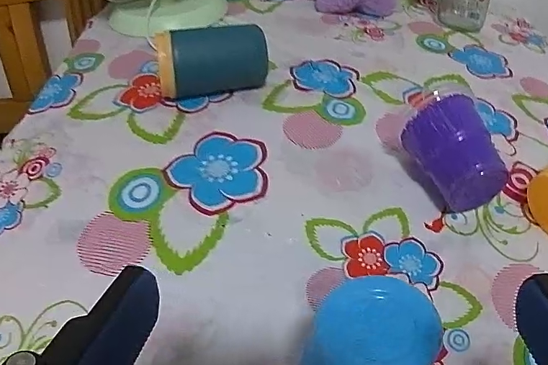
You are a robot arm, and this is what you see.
What's the span of the purple cup along its longest direction? Tell me briefly.
Answer:
Around 9.0 cm, longest side.
